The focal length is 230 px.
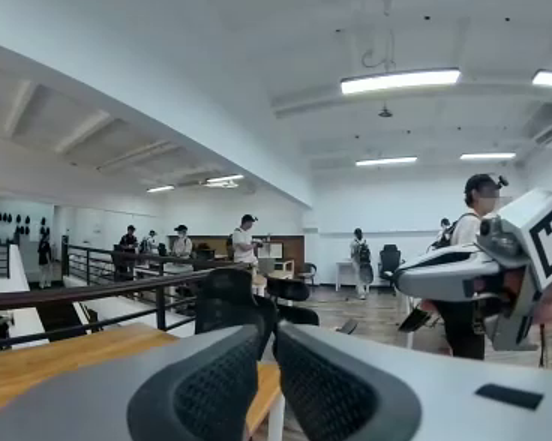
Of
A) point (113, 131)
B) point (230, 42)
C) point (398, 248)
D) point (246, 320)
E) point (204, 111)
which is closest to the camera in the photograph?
point (246, 320)

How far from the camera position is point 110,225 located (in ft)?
17.340

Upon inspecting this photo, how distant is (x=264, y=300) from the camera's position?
3.530 ft

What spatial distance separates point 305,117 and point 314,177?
7.539ft

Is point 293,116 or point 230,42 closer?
point 230,42

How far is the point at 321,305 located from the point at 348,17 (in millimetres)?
4610

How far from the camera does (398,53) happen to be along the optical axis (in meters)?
2.336

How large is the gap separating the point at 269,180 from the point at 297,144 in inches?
72.61

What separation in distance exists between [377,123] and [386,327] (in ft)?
12.117

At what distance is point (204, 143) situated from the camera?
6.668ft

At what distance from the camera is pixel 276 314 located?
1.070 meters

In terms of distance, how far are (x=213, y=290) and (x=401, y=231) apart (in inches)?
216.36

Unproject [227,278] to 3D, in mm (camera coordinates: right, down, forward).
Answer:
(-261, 312, 1178)

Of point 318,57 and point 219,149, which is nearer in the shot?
point 219,149

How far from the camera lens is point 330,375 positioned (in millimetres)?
70

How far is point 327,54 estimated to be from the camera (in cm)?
250.8

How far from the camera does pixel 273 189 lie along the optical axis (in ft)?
12.597

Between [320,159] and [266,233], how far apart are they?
2.387 metres

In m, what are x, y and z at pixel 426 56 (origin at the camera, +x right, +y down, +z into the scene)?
(2.008, -2.159, 2.286)

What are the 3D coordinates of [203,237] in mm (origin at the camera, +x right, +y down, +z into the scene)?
(-2015, 481, 6074)

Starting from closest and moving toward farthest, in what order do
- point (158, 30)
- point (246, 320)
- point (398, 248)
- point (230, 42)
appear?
point (246, 320) < point (158, 30) < point (230, 42) < point (398, 248)

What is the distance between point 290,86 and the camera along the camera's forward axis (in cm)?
316.0

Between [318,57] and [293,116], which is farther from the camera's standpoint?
[293,116]
